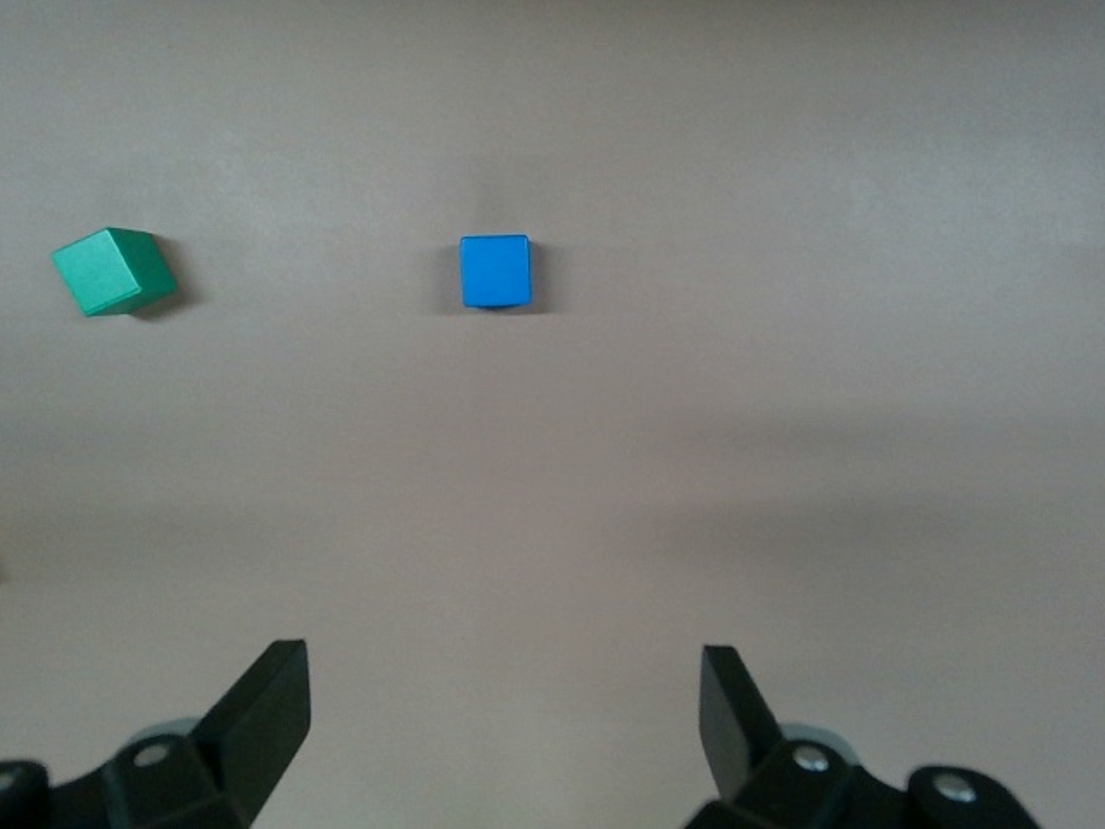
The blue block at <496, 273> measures 2.0 inches across.
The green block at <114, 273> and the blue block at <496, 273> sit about 10.9 inches from each other.
